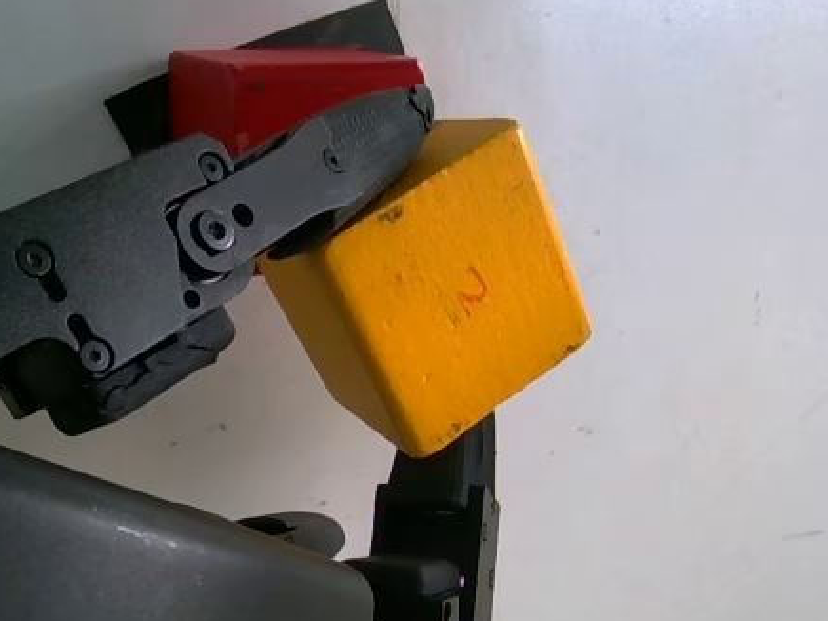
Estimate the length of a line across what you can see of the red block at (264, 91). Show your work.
True span ~ 6.5 cm
Endpoints: (167, 112), (413, 59)
Apparent span = sqrt((413 - 167)**2 + (112 - 59)**2) = 252 px
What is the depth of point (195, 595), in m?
0.071
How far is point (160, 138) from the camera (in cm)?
20.3
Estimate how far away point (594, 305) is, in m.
0.314
